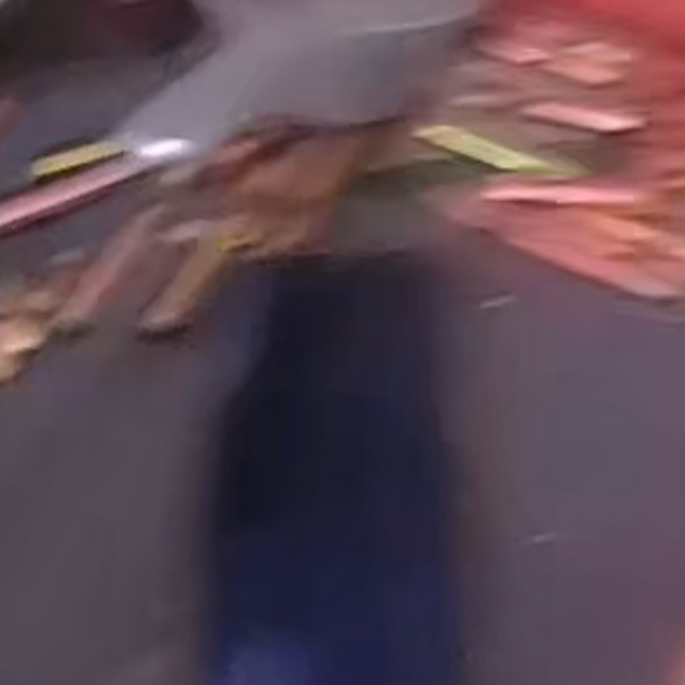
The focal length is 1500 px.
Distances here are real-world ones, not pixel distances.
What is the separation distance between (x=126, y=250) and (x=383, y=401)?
4.11 inches

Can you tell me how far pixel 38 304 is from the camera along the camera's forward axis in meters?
0.486

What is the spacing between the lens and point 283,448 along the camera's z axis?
449 mm

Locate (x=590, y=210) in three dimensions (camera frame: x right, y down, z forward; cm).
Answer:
(8.7, -4.6, 52.7)

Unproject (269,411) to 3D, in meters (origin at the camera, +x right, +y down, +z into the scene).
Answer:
(-0.022, 0.020, 0.456)

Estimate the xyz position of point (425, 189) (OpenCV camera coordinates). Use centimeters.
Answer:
(2.9, -5.3, 52.3)

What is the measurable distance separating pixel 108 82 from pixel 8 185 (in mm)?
58

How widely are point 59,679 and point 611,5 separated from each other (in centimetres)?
35.1

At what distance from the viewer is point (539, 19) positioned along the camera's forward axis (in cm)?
59.6

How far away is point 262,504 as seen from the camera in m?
0.438

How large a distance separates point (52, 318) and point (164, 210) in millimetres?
58

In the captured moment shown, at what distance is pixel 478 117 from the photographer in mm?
549

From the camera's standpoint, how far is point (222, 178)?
0.524 m

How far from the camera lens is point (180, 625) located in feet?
1.367

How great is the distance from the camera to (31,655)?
42.0 centimetres

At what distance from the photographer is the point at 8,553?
1.457 ft
